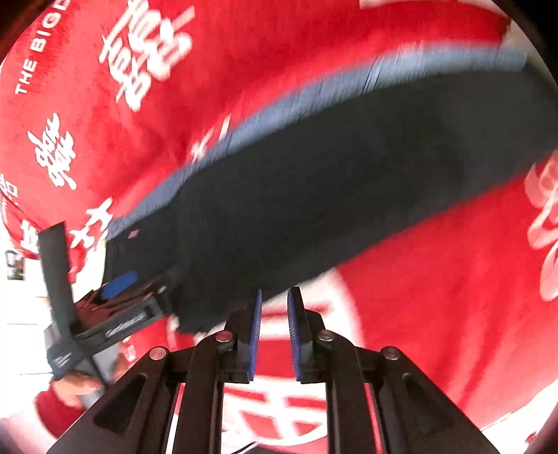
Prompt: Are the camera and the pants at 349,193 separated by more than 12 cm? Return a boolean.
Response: True

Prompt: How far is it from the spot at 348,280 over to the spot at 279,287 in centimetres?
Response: 5.5

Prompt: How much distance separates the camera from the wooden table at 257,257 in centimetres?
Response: Can't see any wooden table

